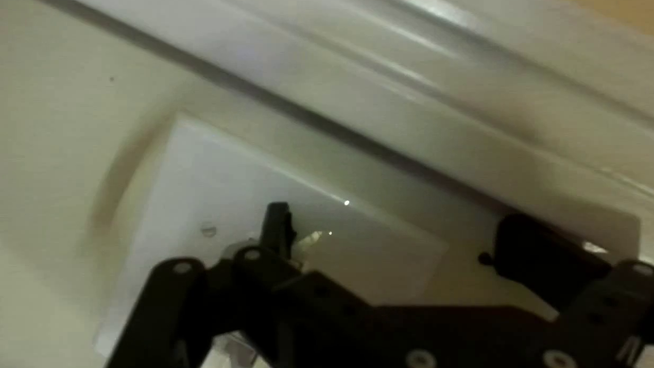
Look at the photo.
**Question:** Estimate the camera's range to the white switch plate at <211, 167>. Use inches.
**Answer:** 6.7 in

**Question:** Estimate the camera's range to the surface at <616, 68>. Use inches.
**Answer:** 5.5 in

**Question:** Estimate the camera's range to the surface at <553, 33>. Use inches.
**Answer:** 5.5 in

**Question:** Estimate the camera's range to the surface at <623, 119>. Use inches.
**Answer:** 5.5 in

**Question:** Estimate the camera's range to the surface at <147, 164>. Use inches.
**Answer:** 6.9 in

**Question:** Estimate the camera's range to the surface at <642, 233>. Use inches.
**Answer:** 5.6 in

